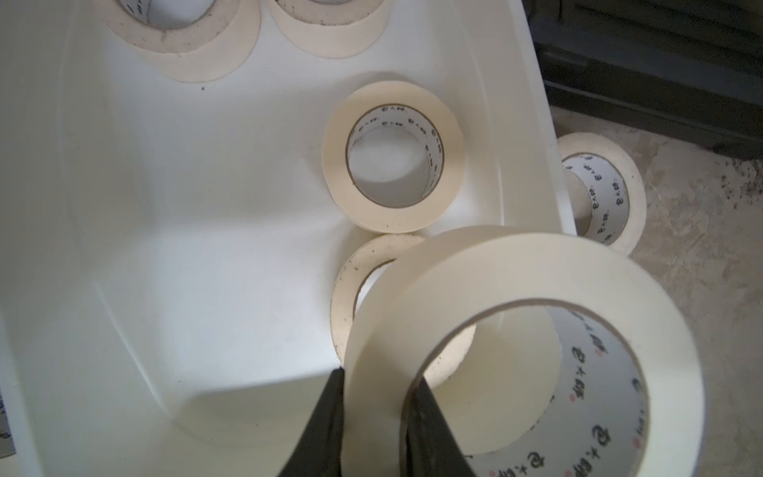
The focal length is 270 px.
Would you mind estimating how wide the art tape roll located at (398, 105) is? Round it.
roughly 11 cm
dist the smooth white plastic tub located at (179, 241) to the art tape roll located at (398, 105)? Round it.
roughly 21 cm
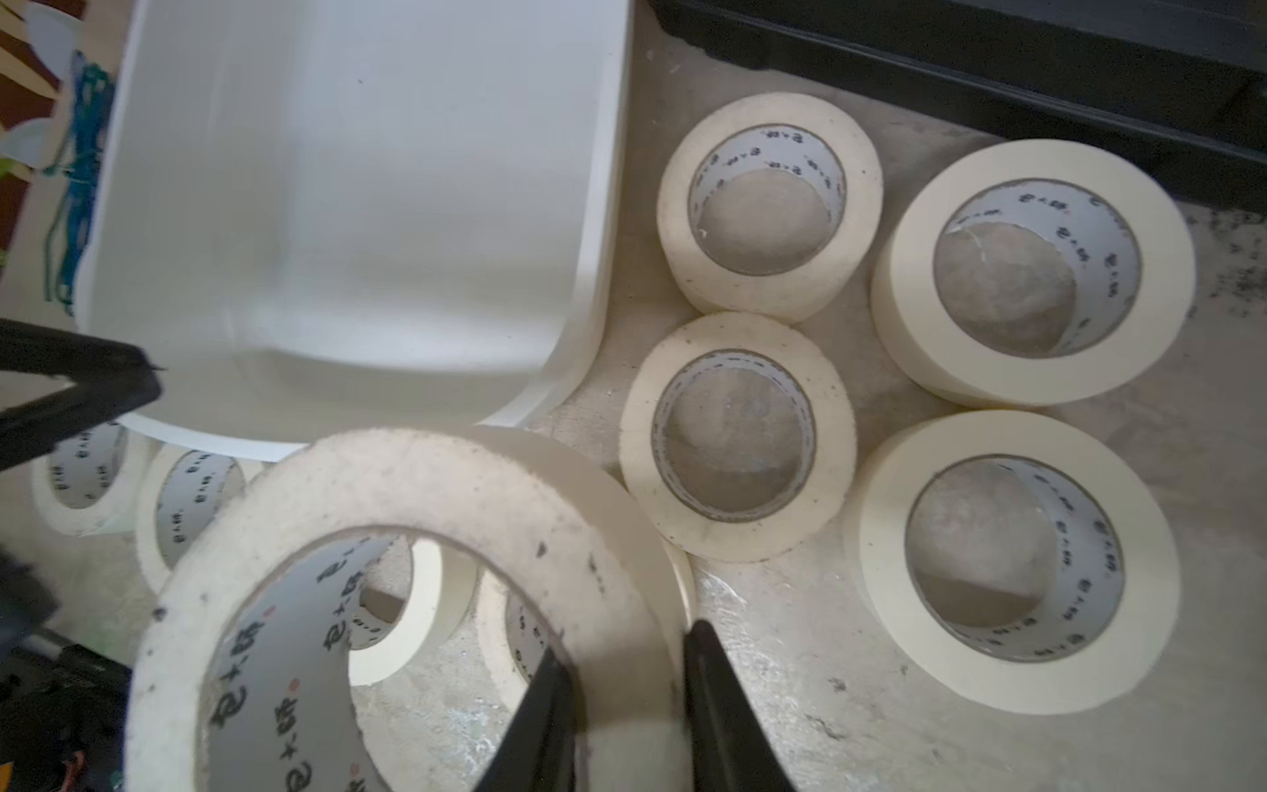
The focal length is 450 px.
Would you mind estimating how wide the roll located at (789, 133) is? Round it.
roughly 11 cm
